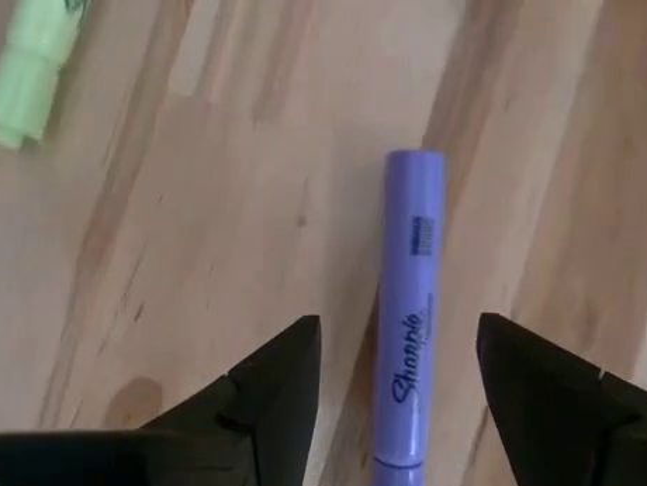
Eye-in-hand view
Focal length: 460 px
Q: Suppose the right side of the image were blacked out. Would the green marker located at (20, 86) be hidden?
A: no
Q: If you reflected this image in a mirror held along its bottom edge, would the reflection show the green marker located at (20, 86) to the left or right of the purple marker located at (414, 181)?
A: left
